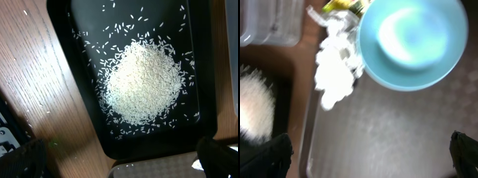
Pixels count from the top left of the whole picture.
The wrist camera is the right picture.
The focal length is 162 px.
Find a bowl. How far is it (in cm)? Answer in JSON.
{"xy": [413, 45], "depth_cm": 22.1}
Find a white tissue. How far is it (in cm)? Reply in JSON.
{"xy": [334, 74], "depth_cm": 24.2}
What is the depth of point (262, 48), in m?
0.312
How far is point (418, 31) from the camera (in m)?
0.216
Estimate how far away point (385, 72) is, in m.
0.215
